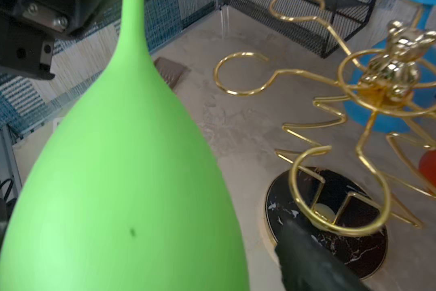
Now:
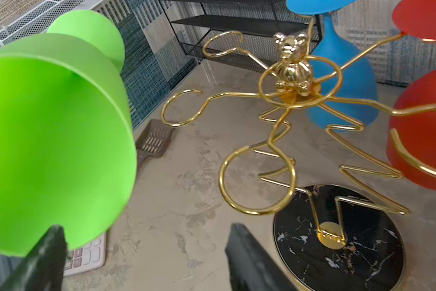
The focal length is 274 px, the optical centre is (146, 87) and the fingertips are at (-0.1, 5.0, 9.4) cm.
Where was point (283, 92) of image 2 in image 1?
[366, 88]
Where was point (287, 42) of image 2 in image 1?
[405, 35]
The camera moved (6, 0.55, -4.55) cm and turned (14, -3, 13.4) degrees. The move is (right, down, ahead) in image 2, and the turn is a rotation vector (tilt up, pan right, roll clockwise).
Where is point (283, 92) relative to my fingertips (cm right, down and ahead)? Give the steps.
In image 1: (366, 88)
Lens distortion: small
Without the rotation = (366, 88) rotated by (-14, 3, -13.4) degrees = (394, 101)
Parallax in x = 394 - 283 = 111 px
Pixels from centre = 394 - 146 = 248 px
Depth = (focal length × move right - pixels from centre × move ahead) / parallax = (274 × 6 - 248 × (-4.55)) / 111 = (1644 - (-1128.4)) / 111 = 2772.4 / 111 = 25.0 cm
Right of the camera = (x - centre x) × depth / focal length = (283 - 146) × 25.0 / 274 = 12.5 cm
Down from the camera = (y - centre y) × depth / focal length = (92 - 87) × 25.0 / 274 = 0.5 cm
Offset = (right, down, depth) - fingertips = (12.5, 0.5, 25.0) - (-0.1, 5.0, 9.4) = (12.6, -4.5, 15.6) cm
If I closed now, would that point be between the fingertips? no
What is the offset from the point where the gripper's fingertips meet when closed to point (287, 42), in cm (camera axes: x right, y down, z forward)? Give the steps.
In image 1: (405, 35)
Lens distortion: small
Without the rotation = (405, 35) rotated by (-14, 3, -13.4) degrees = (409, 41)
Parallax in x = 409 - 287 = 122 px
Pixels from centre = 409 - 146 = 263 px
Depth = (focal length × move right - pixels from centre × move ahead) / parallax = (274 × 6 - 263 × (-4.55)) / 122 = (1644 - (-1196.65)) / 122 = 2840.65 / 122 = 23.3 cm
Right of the camera ≈ 12.0 cm
Down from the camera ≈ -3.6 cm
Offset = (right, down, depth) - fingertips = (12.0, -3.6, 23.3) - (-0.1, 5.0, 9.4) = (12.1, -8.6, 13.9) cm
If I closed now, would that point be between the fingertips? no
